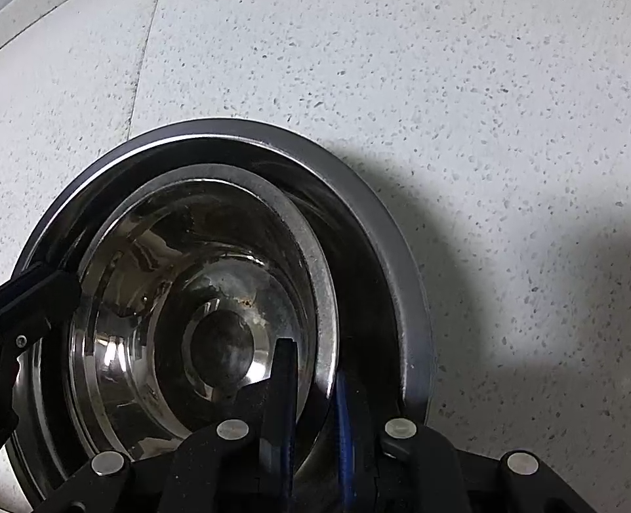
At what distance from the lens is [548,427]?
0.413 ft

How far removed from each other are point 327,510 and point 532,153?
0.167 m

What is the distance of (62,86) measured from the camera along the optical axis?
0.894ft

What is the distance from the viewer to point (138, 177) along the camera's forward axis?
0.499 feet

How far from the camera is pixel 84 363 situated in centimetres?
14.7

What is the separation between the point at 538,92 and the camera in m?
0.172

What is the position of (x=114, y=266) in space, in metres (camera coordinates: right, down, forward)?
(-0.084, 0.004, 0.155)

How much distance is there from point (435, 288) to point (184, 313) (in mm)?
104

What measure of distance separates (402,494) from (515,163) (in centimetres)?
15.0

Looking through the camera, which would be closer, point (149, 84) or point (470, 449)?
point (470, 449)

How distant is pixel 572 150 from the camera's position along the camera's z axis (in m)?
0.158

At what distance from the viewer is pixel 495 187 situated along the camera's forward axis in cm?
16.2

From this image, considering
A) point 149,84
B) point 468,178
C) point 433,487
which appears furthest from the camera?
point 149,84

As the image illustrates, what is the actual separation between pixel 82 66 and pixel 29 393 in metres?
0.270

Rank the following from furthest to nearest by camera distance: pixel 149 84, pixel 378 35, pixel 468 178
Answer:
pixel 149 84
pixel 378 35
pixel 468 178

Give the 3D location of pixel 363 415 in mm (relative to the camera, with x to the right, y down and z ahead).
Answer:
(11, 35, 84)

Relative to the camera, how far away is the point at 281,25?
0.742ft

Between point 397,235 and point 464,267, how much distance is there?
0.185 ft

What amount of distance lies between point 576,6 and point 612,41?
1.45 inches

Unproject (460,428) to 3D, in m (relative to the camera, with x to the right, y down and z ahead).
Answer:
(0.054, 0.064, 0.135)

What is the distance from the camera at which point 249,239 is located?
6.06 inches

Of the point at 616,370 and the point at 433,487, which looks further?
the point at 616,370

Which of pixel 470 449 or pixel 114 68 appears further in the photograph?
pixel 114 68
